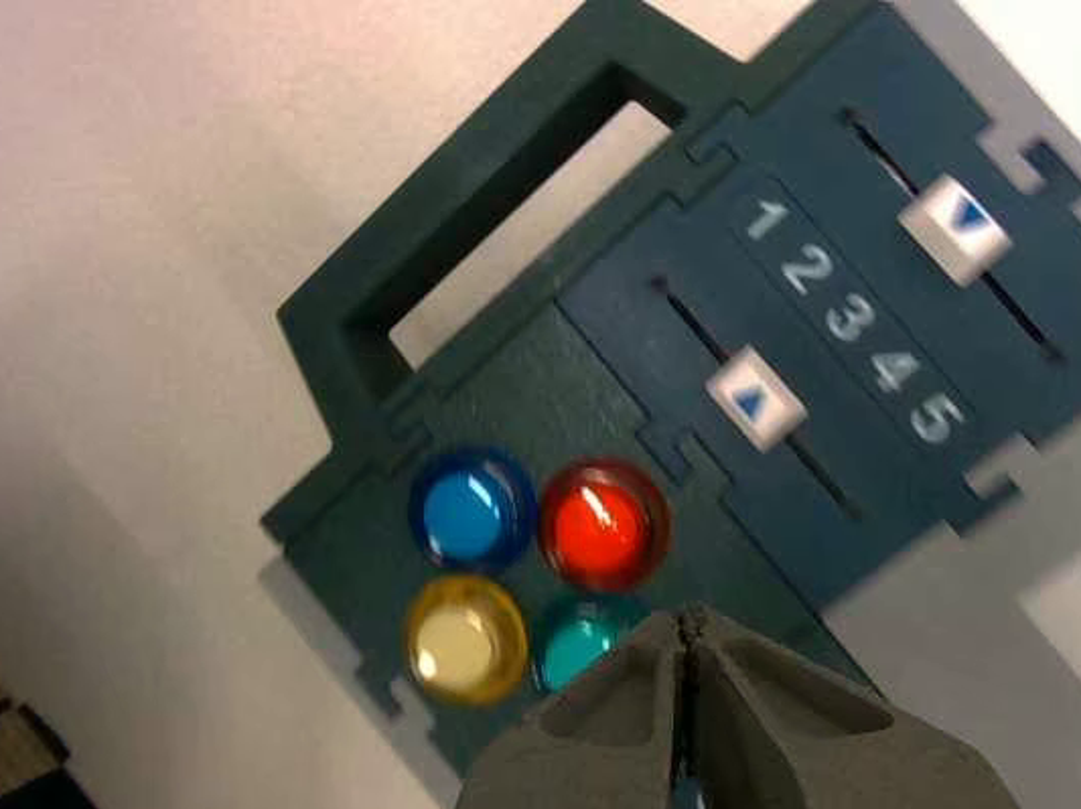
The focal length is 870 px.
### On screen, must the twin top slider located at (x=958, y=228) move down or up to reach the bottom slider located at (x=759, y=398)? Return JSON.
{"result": "down"}

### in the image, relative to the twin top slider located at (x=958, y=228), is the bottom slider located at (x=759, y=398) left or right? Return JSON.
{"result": "left"}

